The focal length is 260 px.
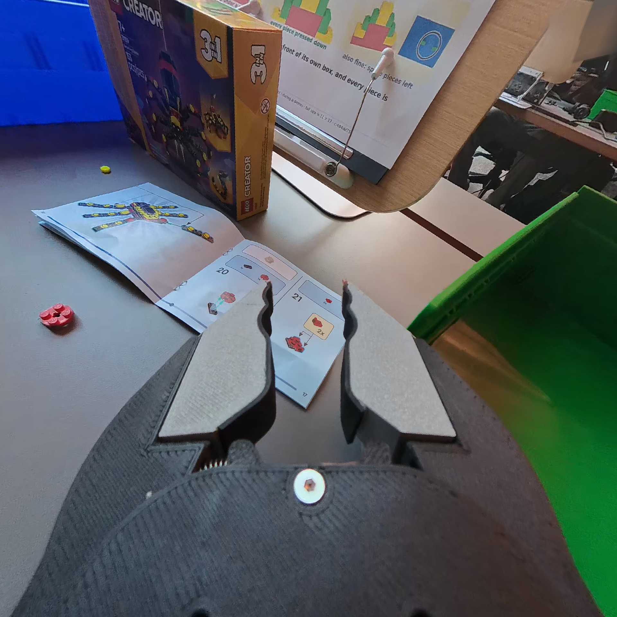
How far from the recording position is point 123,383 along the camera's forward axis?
0.514ft

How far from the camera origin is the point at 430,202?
1.258 feet

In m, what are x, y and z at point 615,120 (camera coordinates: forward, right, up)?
(1.081, 1.281, 0.783)

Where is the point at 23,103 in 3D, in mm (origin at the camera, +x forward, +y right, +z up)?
(279, -306, 220)

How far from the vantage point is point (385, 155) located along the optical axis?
217mm

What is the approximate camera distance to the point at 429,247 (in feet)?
1.03

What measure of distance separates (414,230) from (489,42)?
172 millimetres

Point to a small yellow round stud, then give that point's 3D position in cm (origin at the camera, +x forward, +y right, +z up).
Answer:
(105, 169), at (26.8, -21.0, 14.4)

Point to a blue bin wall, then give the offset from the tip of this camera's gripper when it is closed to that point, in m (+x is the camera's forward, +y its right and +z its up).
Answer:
(49, 67), offset (0.117, -0.269, 0.237)

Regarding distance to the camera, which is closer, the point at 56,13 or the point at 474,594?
the point at 474,594

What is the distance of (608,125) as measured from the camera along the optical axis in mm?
1095

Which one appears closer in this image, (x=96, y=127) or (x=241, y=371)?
(x=241, y=371)

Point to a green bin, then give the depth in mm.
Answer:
[534, 317], 269 mm

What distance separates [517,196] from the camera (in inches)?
65.66

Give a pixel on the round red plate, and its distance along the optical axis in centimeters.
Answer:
(57,315), 17.0 centimeters

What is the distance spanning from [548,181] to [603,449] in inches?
72.87

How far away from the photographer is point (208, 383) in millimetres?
75

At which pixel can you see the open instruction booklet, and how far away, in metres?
[150, 247], 0.204 metres

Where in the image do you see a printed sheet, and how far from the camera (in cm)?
(367,67), 21.2 cm

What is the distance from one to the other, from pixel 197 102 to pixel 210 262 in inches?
5.03

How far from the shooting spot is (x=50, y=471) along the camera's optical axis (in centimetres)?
12.7

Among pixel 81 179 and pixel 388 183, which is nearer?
pixel 388 183

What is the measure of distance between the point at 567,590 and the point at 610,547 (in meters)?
0.21
